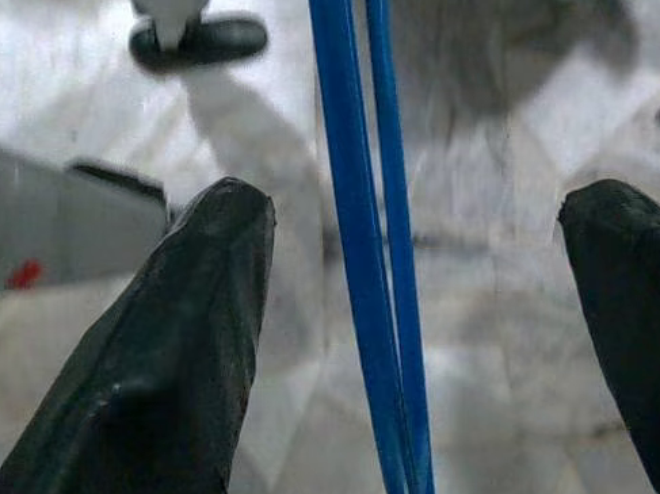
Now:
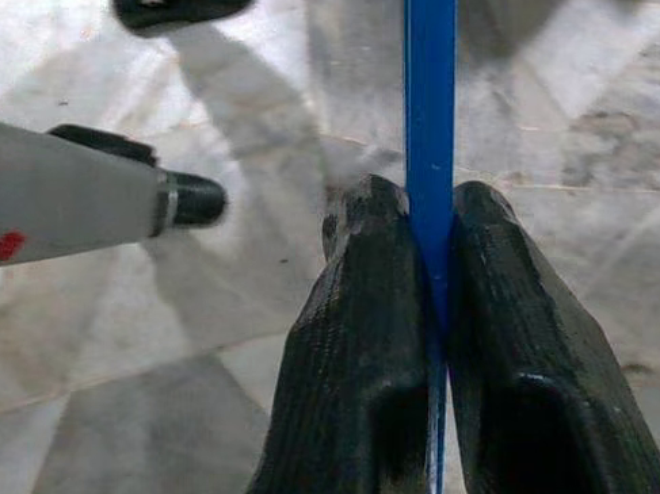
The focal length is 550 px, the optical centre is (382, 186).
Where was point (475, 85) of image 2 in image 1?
[472, 139]
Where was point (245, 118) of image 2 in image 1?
[250, 159]
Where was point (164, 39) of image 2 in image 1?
[177, 81]
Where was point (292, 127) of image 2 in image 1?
[294, 170]
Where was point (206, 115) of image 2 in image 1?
[212, 155]
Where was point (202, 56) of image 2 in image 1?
[213, 98]
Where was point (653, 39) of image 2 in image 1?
[645, 104]
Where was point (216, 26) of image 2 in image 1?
[228, 71]
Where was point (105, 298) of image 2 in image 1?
hidden
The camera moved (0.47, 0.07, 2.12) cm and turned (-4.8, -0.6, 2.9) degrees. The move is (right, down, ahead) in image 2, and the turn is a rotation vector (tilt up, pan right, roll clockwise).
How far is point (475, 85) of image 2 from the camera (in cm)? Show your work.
Same point in image 1: (472, 139)
Lens distortion: small
Without the rotation = (472, 139) rotated by (4.8, 0.6, -2.9) degrees = (475, 87)
Shift in y = 87 - 85 = 2 px, too small to triangulate
Depth ~ 81.6 cm
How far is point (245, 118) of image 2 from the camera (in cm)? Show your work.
Same point in image 1: (250, 159)
Lens distortion: small
Without the rotation = (250, 159) rotated by (4.8, 0.6, -2.9) degrees = (253, 119)
Shift in x = 253 - 245 = 8 px, too small to triangulate
Depth ~ 75.6 cm
